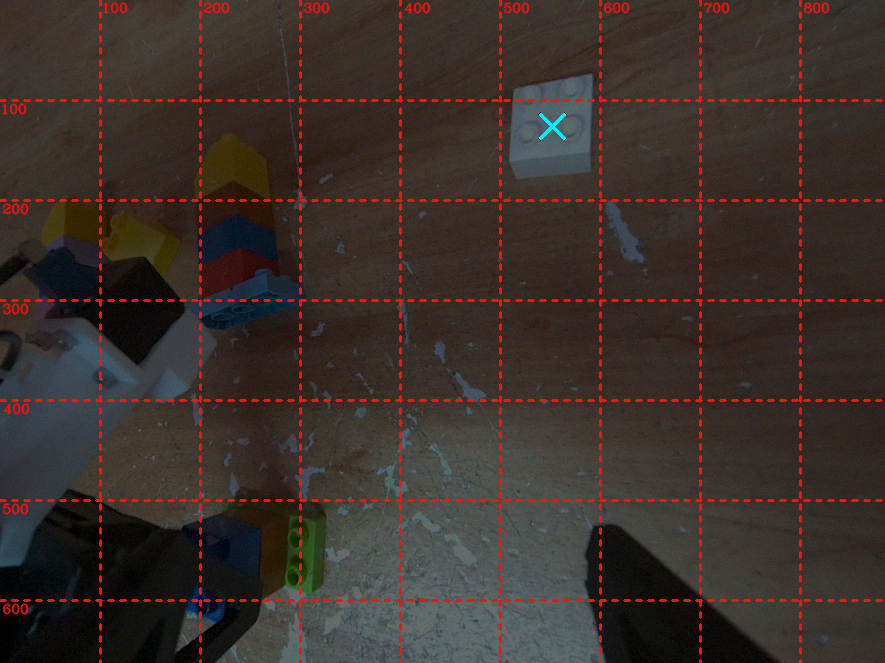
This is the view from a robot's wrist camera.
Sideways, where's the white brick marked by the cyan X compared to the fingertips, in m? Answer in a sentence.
The TCP must translate sideways to align with the white brick marked by the cyan X, by 0.068 m right.
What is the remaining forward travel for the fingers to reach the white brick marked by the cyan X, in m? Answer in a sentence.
For the fingertips to be even with the white brick marked by the cyan X, the arm must advance 0.128 m.
